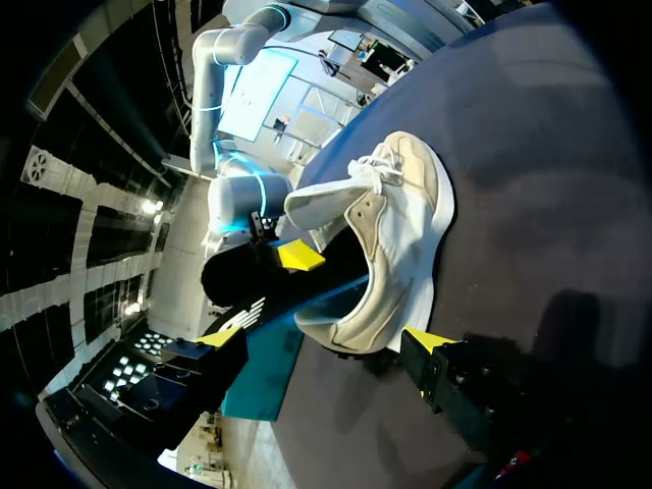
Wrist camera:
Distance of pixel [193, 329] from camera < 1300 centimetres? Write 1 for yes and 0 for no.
1
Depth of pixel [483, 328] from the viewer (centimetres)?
I'd estimate 13.4 centimetres.
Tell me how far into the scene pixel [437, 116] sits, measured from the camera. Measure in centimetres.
The depth is 25.4 centimetres.
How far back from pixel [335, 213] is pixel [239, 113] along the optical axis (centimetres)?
Depth difference is 146.6 centimetres.
